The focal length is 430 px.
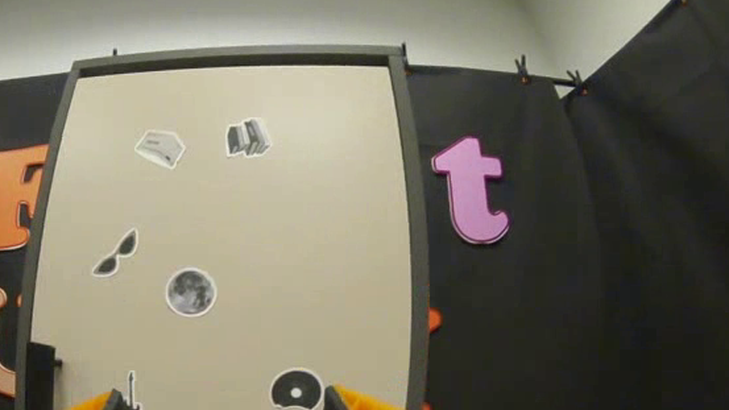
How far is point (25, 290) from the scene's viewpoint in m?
0.307

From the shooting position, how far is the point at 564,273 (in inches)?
41.08

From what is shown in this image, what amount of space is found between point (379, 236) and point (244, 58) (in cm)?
27.7

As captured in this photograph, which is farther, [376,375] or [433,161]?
[433,161]

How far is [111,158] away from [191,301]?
193 millimetres

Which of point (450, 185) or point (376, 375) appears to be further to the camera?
point (450, 185)

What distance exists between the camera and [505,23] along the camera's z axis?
7.086ft

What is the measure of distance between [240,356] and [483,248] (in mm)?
824

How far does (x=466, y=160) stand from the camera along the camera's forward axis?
1131 millimetres

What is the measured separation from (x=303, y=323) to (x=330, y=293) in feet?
0.126

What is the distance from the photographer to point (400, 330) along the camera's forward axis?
373 millimetres

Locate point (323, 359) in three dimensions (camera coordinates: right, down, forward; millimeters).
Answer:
(-28, 152, 346)

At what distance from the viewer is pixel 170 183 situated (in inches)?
14.70

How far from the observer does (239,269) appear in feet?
1.167

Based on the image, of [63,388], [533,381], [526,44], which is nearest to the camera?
[63,388]

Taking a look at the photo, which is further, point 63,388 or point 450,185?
point 450,185

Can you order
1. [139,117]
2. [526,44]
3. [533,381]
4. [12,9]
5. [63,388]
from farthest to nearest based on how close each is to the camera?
1. [526,44]
2. [12,9]
3. [533,381]
4. [139,117]
5. [63,388]

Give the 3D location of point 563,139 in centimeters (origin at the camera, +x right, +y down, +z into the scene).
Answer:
(64.4, -22.0, 121.1)

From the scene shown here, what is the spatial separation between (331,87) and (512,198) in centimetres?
80.4

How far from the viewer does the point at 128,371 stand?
0.305m

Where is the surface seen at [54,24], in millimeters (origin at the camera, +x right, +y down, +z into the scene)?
(-1369, -1005, 1403)

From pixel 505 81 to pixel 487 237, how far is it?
602mm

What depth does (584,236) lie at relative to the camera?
1.089 metres
